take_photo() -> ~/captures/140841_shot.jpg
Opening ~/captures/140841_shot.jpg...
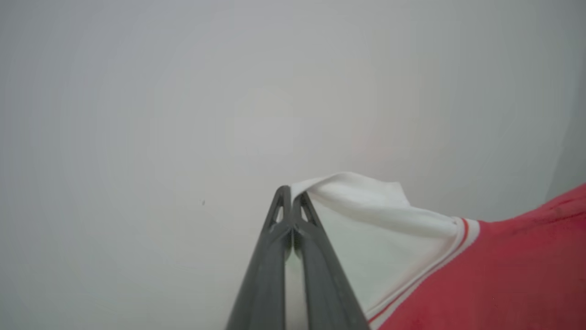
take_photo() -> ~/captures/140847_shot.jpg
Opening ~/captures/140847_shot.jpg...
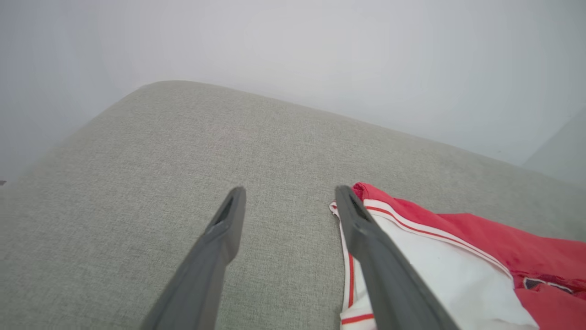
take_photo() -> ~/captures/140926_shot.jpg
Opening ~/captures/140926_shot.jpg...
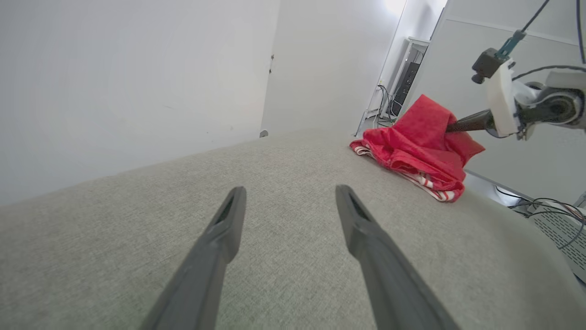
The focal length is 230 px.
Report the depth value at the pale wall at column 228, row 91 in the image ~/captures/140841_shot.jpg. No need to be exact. It's about 334 millimeters away.
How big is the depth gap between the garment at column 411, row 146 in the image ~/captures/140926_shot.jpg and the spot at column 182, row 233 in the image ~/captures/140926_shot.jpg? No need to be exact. About 196 millimeters.
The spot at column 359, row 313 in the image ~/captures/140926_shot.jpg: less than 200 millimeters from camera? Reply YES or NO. YES.
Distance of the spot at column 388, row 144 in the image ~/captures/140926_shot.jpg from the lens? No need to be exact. That's 395 millimeters.
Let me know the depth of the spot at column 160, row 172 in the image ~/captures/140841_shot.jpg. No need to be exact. Its depth is about 328 millimeters.
